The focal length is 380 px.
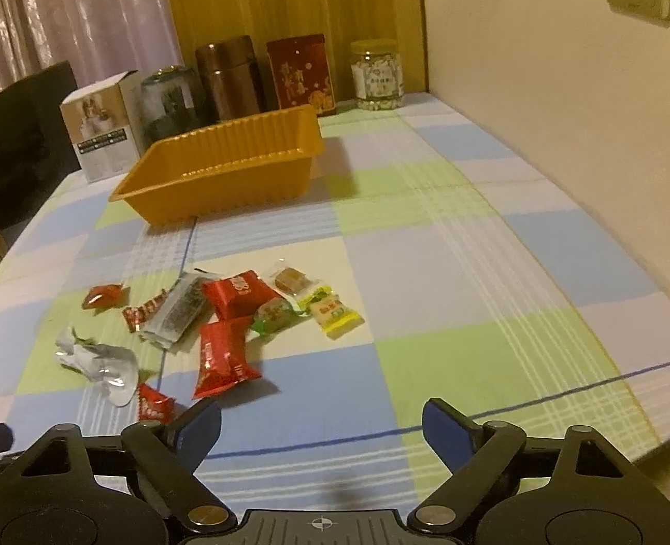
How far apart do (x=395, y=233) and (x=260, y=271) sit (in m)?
0.14

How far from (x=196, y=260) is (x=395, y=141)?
0.36 meters

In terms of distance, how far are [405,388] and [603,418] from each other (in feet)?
0.48

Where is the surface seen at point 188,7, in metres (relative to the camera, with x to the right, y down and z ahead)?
(-0.283, -0.540, 0.602)

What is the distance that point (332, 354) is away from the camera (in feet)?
0.92

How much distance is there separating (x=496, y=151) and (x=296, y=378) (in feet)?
1.51

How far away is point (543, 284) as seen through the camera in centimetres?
31.1

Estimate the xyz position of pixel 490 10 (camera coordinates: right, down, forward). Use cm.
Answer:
(24.1, -41.3, 46.4)

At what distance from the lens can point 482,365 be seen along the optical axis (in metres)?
0.26

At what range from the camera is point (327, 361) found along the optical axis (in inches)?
10.91

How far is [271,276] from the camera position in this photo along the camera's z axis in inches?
13.55

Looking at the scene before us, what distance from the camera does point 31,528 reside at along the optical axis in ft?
0.12

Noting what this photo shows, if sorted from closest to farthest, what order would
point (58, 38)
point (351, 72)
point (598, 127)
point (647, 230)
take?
point (647, 230) < point (598, 127) < point (351, 72) < point (58, 38)

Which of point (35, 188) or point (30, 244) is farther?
point (35, 188)

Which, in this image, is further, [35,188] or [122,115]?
[35,188]

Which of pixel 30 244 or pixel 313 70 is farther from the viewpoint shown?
pixel 313 70

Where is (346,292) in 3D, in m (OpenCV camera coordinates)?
(0.010, 0.017, 0.333)

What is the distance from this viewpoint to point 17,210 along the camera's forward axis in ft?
2.71

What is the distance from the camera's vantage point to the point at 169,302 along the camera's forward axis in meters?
0.32

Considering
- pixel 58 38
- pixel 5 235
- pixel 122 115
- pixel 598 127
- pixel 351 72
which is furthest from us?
pixel 58 38

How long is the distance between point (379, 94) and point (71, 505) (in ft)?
2.51

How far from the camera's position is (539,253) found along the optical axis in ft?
1.13

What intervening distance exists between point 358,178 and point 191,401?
1.151ft
